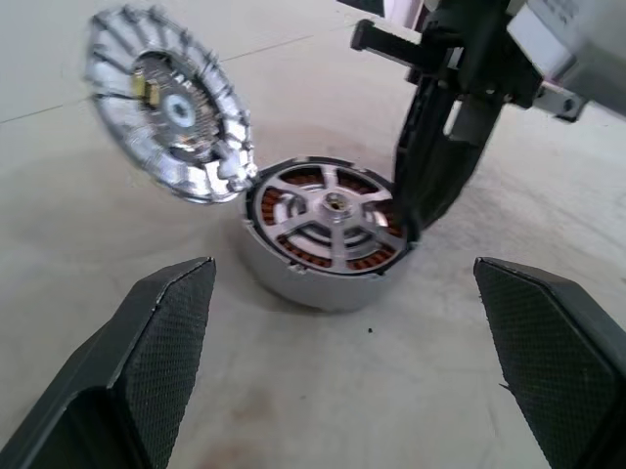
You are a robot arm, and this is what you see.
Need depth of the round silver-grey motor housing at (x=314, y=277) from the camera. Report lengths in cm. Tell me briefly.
Depth: 18.0 cm.
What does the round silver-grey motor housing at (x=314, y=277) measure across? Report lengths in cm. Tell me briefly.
Maybe 8.9 cm.
